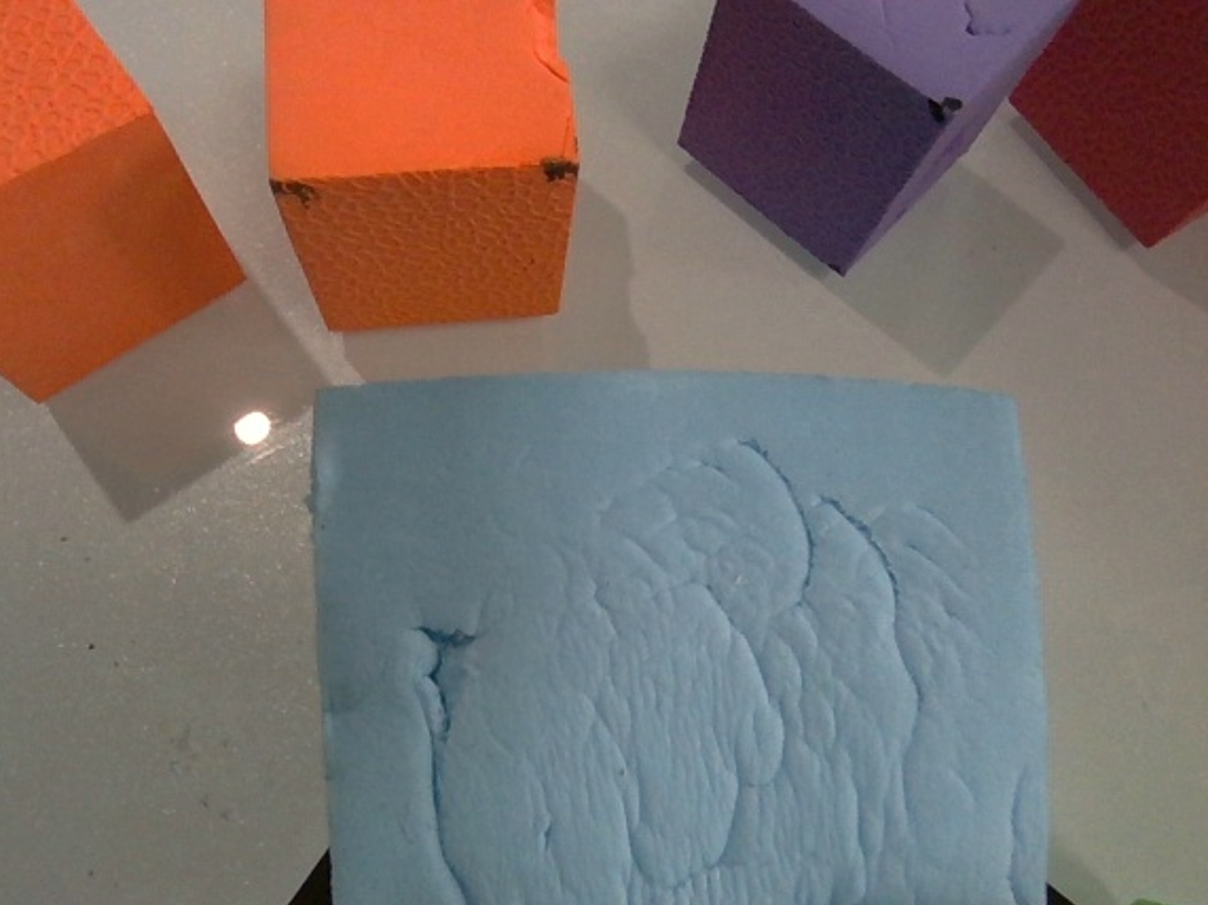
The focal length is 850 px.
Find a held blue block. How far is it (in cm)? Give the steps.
Location: (669, 700)
Opposite edges: (322, 693), (1044, 693)
Apparent span = 1044 - 322 = 722 px
Physical span: about 5.5 cm
Distance from the camera = focal length * physical span / apparent span = 850 * 5.5 / 722 = 6.5 cm
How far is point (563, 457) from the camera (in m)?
0.065
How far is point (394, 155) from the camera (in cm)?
15.7
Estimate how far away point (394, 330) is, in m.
0.215
